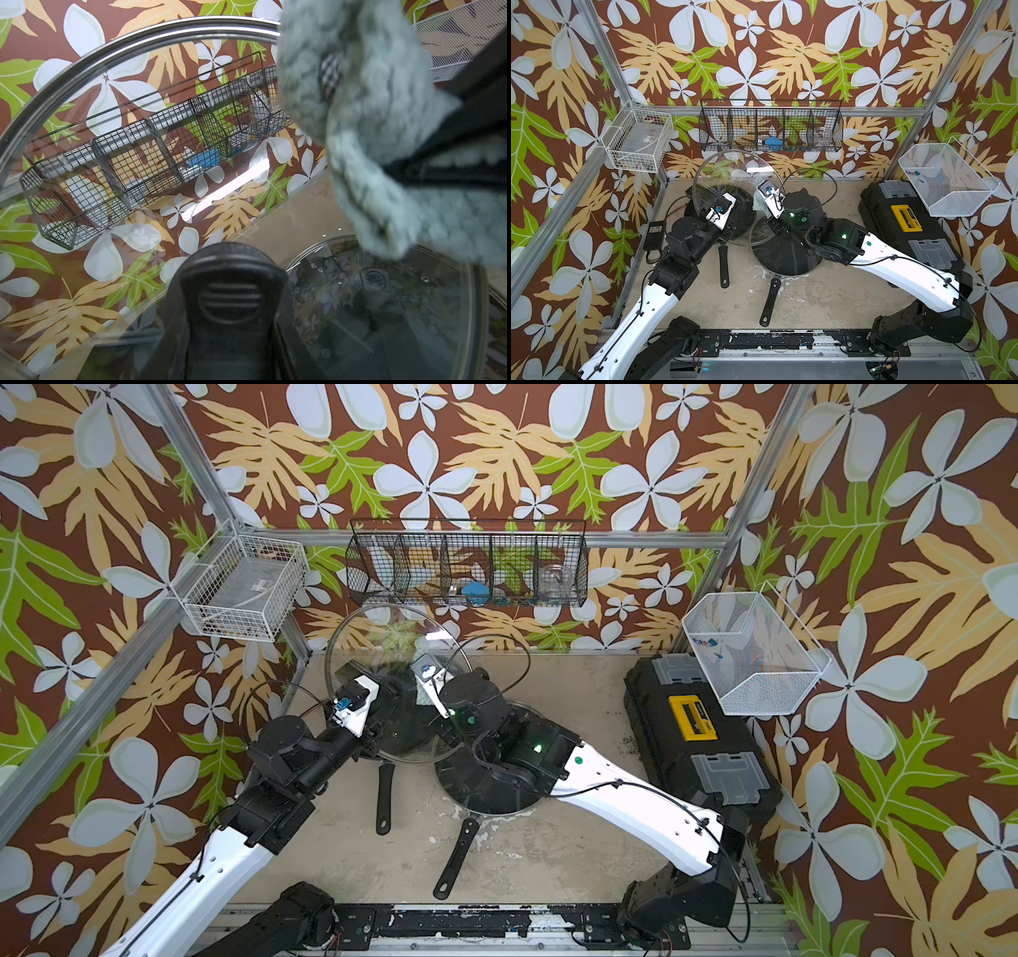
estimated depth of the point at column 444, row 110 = 8.3 cm.
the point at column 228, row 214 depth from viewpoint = 68.7 cm.
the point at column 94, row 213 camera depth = 45.8 cm.
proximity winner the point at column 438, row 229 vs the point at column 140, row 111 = The point at column 438, row 229.
